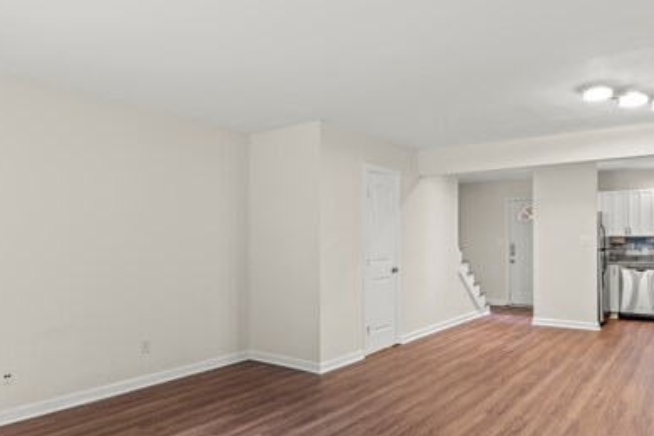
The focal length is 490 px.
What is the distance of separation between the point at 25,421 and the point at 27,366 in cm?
41

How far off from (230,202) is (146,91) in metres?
1.62

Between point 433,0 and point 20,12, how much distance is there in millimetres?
2240

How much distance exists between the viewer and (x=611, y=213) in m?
8.31

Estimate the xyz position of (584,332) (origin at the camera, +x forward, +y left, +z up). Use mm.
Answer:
(6655, -3681, -1642)

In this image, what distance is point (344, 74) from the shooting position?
3724 mm

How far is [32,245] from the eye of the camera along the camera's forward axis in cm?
403

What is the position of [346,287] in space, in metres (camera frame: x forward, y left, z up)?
(5.39, -0.23, -0.78)

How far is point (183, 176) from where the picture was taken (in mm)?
5128

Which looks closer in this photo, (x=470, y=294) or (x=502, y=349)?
(x=502, y=349)

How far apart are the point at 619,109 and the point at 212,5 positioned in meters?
3.80

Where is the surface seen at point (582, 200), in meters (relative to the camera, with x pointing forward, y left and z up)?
(7.07, -3.85, 0.26)

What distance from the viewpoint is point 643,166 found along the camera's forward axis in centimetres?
793

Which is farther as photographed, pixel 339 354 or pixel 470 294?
pixel 470 294

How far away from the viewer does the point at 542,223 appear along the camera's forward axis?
292 inches

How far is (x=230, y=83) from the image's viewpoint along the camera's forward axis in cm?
398

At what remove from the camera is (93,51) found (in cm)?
340

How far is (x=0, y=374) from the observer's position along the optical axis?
3803mm

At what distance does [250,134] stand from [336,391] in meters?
3.03

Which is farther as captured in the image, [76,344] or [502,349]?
[502,349]

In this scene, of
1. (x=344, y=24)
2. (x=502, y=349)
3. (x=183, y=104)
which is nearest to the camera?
(x=344, y=24)

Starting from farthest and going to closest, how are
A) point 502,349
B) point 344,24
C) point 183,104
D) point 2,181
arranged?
point 502,349 → point 183,104 → point 2,181 → point 344,24

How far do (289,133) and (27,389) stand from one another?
130 inches
